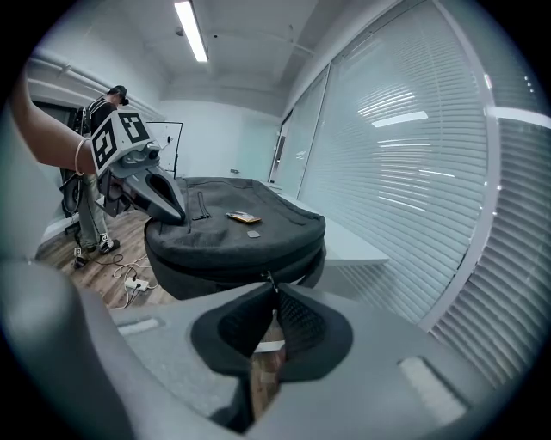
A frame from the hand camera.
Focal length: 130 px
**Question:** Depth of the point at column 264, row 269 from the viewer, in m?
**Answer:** It's roughly 0.132 m from the lens.

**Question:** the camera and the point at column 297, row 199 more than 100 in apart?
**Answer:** no

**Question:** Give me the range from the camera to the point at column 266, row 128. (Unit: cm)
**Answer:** Estimated at 270.8 cm.

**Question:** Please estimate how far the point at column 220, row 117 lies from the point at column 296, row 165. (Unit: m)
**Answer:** About 2.572 m.

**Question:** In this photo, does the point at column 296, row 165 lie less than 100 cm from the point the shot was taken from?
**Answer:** no

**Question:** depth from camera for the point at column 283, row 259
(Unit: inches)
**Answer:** Somewhere near 5.4 in.

